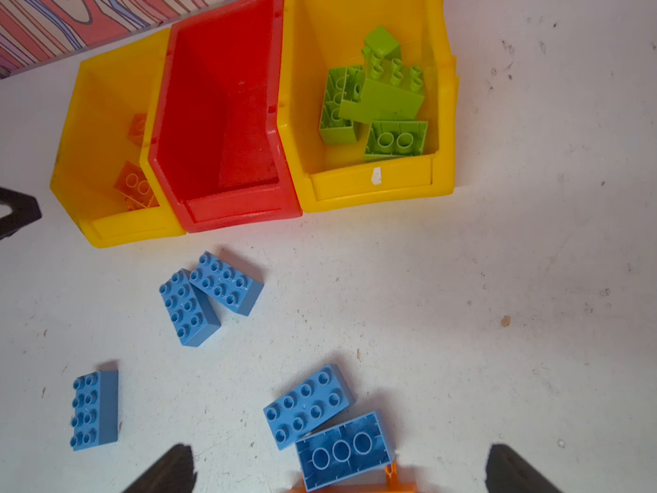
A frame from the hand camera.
which direction should the gripper slide sideways so it gets closer to the blue lego near (x=217, y=277)?
A: right B: left
Answer: B
Does the gripper undershoot the yellow bin near (x=129, y=217) with its fingertips when it advances 20 in in its pointing direction?
A: Yes B: No
Answer: B
Determine whether the yellow bin near (x=129, y=217) lies to the right or left of the gripper in image coordinates.
A: right B: left
Answer: B
Suppose the gripper extends 19 in forward. Do the fingertips end up short of the point level with the blue lego near (x=217, y=277)?
A: No B: Yes
Answer: A
